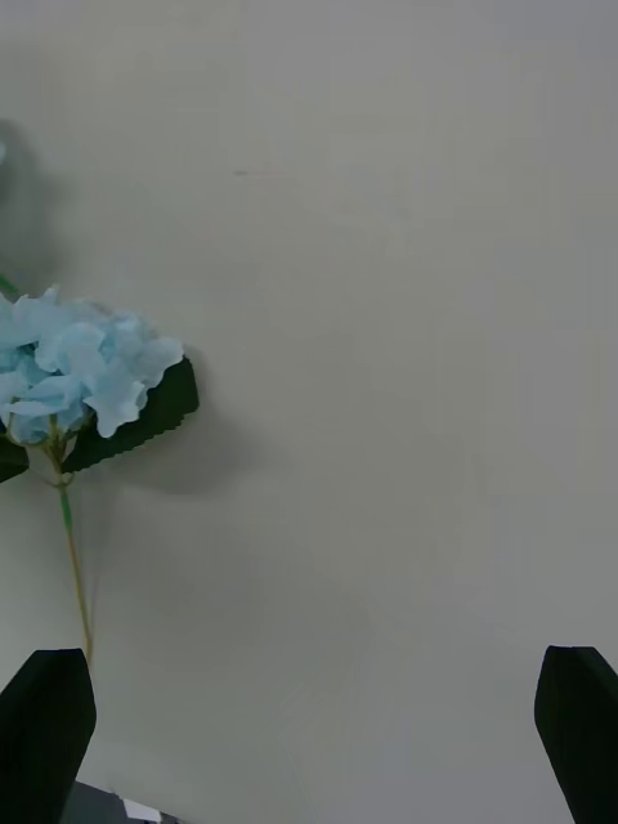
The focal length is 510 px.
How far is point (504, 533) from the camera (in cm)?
25.0
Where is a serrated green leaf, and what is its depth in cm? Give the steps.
Location: (177, 393)
Edge pixels: (69, 472), (195, 382)
Apparent size = √((195 - 69)² + (472 - 382)²) = 155 px
True size ≈ 8.9 cm
Depth = focal length × true size / apparent size = 510 × 8.9 / 155 = 29.3 cm
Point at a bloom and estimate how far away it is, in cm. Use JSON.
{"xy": [70, 362], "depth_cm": 27.2}
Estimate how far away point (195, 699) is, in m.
0.35
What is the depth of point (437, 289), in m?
0.24
